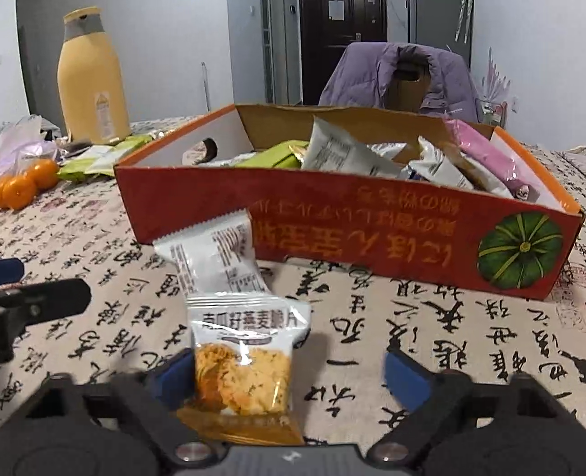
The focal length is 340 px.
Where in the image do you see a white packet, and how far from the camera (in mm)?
(215, 259), 178 mm

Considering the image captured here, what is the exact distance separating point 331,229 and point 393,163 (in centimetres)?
5.4

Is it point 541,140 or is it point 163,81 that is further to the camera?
point 163,81

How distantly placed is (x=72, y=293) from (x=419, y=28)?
313.0 centimetres

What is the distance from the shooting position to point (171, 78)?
102.95 inches

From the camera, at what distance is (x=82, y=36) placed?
0.468 m

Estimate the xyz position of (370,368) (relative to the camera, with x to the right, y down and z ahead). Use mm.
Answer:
(39, 64, 155)

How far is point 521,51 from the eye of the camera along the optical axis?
51.27 inches

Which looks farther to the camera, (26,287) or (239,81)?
(239,81)

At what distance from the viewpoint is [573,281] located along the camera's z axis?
0.655 ft

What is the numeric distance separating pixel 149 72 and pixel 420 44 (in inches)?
94.34

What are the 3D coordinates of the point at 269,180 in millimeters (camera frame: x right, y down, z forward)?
(-14, -34, 196)

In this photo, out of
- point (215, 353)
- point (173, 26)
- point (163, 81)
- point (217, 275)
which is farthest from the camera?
point (163, 81)

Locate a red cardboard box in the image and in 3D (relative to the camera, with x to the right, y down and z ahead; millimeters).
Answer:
(382, 237), at (54, -1, 197)

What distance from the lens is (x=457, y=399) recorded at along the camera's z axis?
0.224 feet

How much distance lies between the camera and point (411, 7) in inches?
89.63

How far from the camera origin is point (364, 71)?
1072 mm

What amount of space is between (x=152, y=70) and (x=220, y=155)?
292.6 centimetres

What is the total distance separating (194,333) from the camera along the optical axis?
5.68 inches
